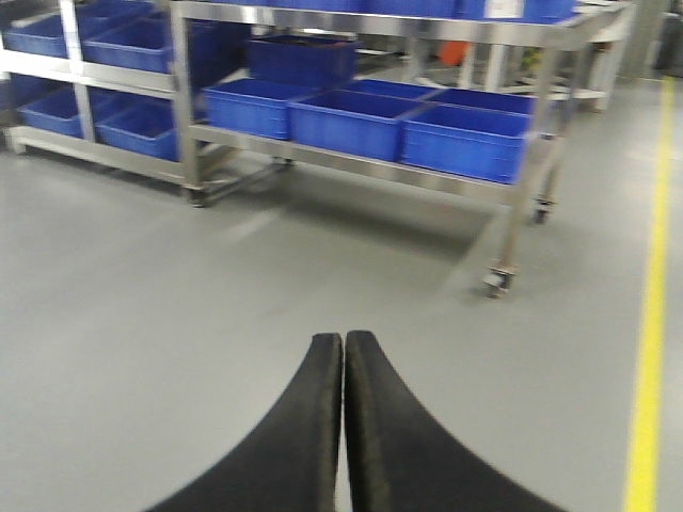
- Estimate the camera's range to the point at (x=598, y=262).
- 83.3 inches.
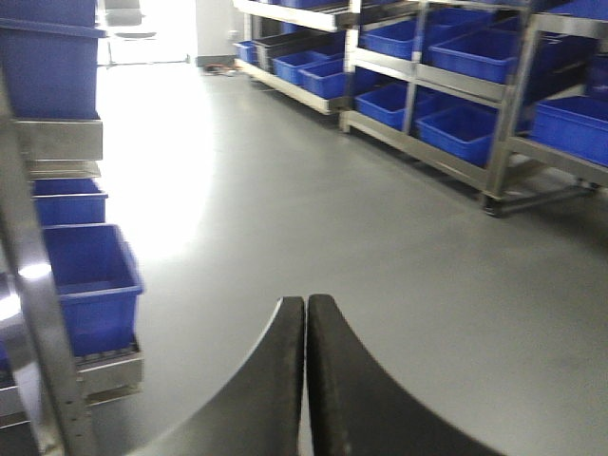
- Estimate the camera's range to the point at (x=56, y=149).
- 31.7 inches.
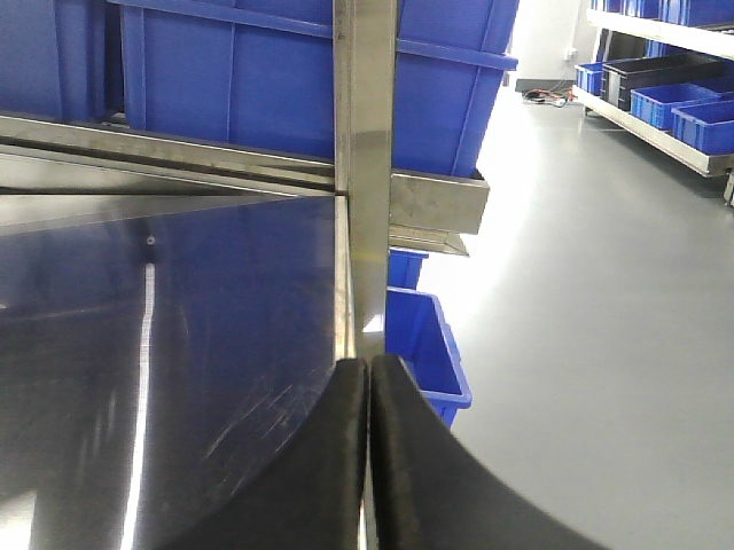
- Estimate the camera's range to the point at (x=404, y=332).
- 50.6 inches.
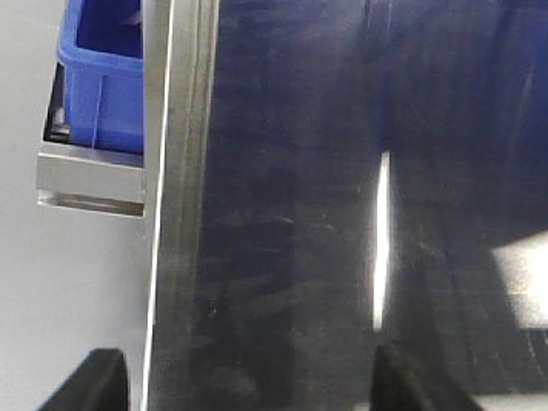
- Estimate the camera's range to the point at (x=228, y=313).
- 12.0 inches.
